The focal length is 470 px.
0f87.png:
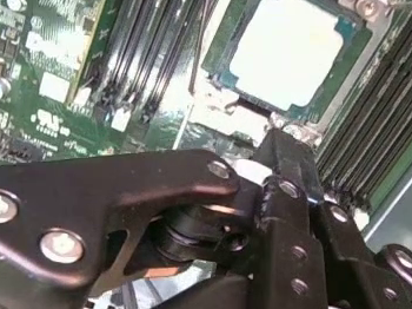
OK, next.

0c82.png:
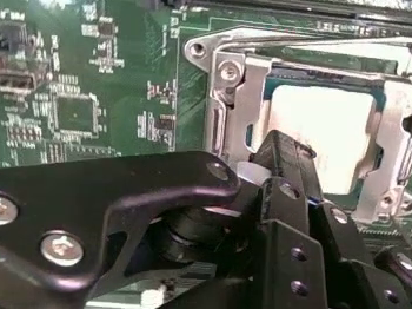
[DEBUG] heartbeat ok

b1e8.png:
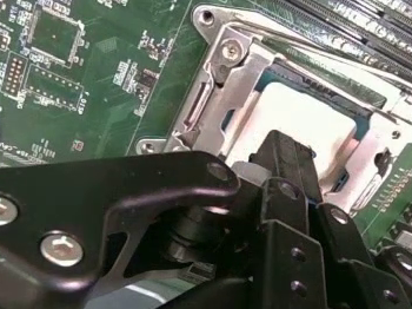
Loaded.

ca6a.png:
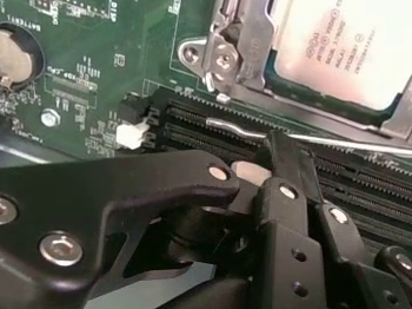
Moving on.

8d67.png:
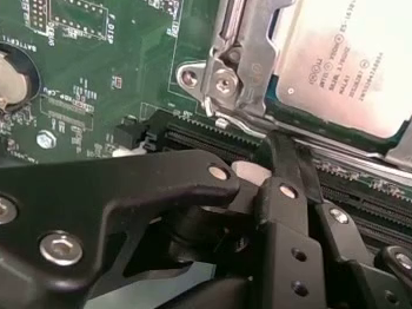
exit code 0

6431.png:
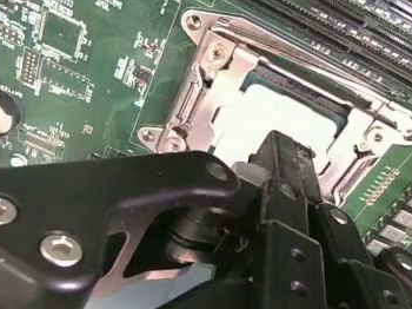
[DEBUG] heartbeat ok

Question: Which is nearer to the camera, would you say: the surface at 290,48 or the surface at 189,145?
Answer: surface at 290,48

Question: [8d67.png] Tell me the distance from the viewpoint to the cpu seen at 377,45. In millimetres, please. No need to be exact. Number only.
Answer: 124

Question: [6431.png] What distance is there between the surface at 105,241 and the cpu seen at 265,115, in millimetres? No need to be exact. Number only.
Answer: 117

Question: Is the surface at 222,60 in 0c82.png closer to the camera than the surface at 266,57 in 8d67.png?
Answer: no

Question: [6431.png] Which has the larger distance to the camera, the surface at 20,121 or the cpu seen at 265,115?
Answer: surface at 20,121

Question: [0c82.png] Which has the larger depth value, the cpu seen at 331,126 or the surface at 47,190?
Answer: cpu seen at 331,126

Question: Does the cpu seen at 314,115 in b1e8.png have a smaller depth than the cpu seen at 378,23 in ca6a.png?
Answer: no

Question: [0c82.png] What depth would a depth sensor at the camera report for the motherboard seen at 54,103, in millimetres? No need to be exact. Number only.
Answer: 188

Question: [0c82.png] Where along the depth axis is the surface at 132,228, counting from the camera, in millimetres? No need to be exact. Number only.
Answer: 93

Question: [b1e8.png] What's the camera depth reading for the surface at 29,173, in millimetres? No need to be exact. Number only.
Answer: 83

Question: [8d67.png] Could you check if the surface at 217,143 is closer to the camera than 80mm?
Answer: no

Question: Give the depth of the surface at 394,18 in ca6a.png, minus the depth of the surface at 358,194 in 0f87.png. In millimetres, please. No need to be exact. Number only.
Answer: -123

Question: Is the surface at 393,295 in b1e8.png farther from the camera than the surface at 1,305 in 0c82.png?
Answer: yes

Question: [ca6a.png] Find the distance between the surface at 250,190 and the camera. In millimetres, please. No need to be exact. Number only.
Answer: 124

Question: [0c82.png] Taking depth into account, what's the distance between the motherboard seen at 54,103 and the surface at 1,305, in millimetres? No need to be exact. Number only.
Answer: 129

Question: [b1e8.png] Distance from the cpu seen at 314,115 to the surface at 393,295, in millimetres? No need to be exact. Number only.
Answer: 92

